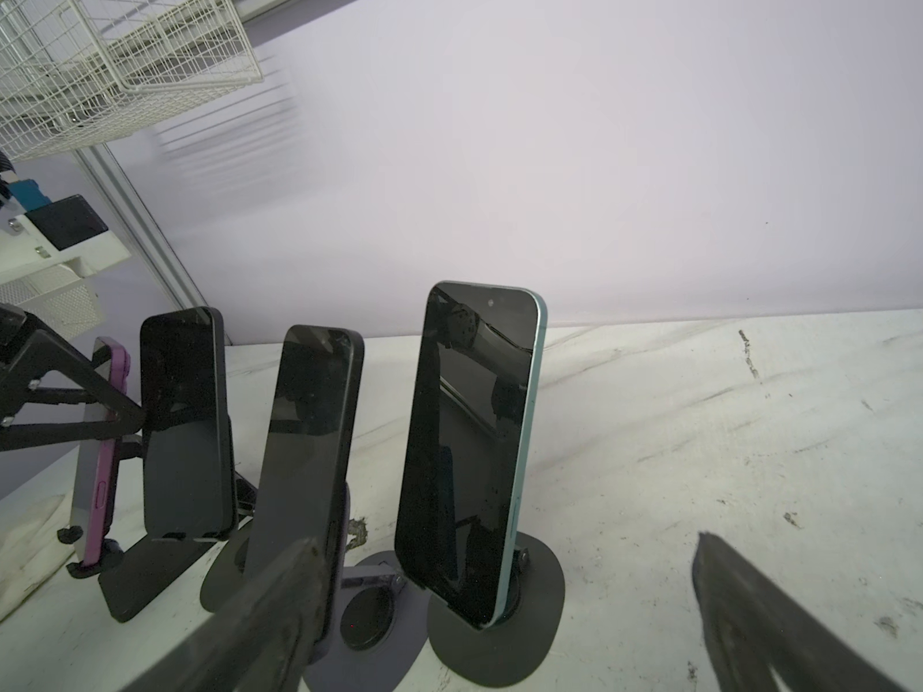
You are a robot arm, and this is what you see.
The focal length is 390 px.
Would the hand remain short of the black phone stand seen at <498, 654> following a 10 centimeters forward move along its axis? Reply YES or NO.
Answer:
NO.
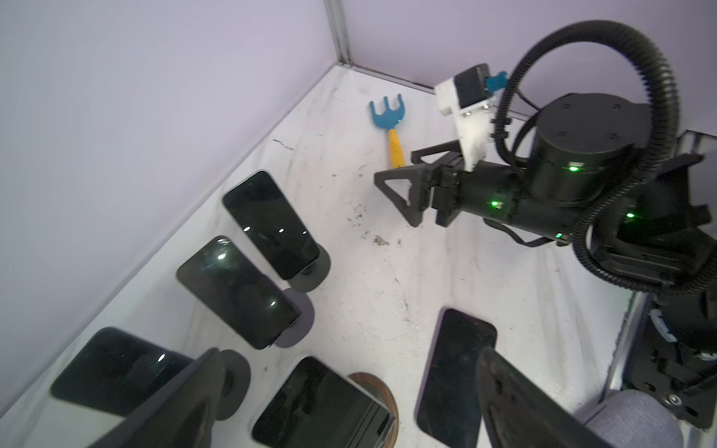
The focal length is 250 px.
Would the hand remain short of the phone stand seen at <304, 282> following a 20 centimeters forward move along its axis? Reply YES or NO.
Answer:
YES.
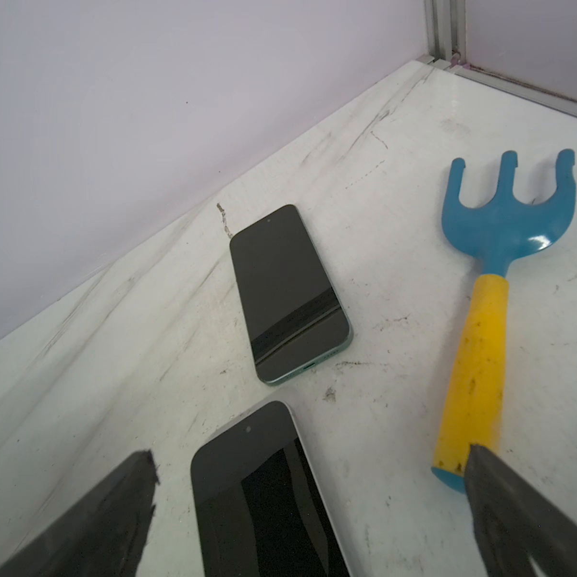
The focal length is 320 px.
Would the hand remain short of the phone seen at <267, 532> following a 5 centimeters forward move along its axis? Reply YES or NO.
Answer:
NO.
